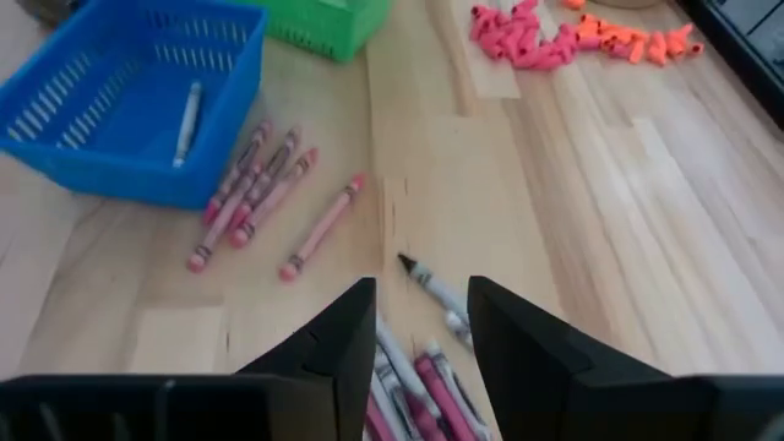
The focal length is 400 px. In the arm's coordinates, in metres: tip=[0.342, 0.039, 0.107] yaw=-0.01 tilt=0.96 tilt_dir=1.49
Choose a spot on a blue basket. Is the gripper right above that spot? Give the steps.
Blue basket: pixel (93, 98)
Where the gripper would land: (386, 384)
Offset right in the image ≈ -0.201 m
Offset up in the image ≈ 0.171 m
Image right, in the arm's axes = (cos(yaw), sin(yaw)) = (cos(-0.01), sin(-0.01)) = (1.000, -0.010)
Image up, in the arm's axes = (-sin(yaw), cos(yaw)) = (0.010, 1.000)
Move = offset right * image right + offset up * image up = -0.201 * (1.000, -0.010) + 0.171 * (0.010, 1.000) = (-0.199, 0.173) m
New position = tip + move = (0.342, 0.039) + (-0.199, 0.173) = (0.143, 0.212) m
Distance to move = sqrt((-0.199)^2 + 0.173^2) = 0.264 m
Lined up (within 0.02 m)? 0.264 >= 0.02, so no
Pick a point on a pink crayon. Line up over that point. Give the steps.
Pink crayon: pixel (292, 267)
Where the gripper would land: (386, 384)
Offset right in the image ≈ -0.056 m
Offset up in the image ≈ 0.062 m
Image right, in the arm's axes = (cos(yaw), sin(yaw)) = (cos(-0.01), sin(-0.01)) = (1.000, -0.010)
Image up, in the arm's axes = (-sin(yaw), cos(yaw)) = (0.010, 1.000)
Move = offset right * image right + offset up * image up = -0.056 * (1.000, -0.010) + 0.062 * (0.010, 1.000) = (-0.055, 0.063) m
New position = tip + move = (0.342, 0.039) + (-0.055, 0.063) = (0.287, 0.102) m
Distance to move = sqrt((-0.055)^2 + 0.063^2) = 0.084 m
Already lined up (within 0.02 m)? 0.084 >= 0.02, so no
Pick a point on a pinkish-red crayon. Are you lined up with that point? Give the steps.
Pinkish-red crayon: pixel (262, 134)
Where the gripper would land: (386, 384)
Offset right in the image ≈ -0.091 m
Offset up in the image ≈ 0.164 m
Image right, in the arm's axes = (cos(yaw), sin(yaw)) = (cos(-0.01), sin(-0.01)) = (1.000, -0.010)
Image up, in the arm's axes = (-sin(yaw), cos(yaw)) = (0.010, 1.000)
Move = offset right * image right + offset up * image up = -0.091 * (1.000, -0.010) + 0.164 * (0.010, 1.000) = (-0.089, 0.165) m
New position = tip + move = (0.342, 0.039) + (-0.089, 0.165) = (0.253, 0.204) m
Distance to move = sqrt((-0.089)^2 + 0.165^2) = 0.187 m
Lined up (within 0.02 m)? 0.187 >= 0.02, so no
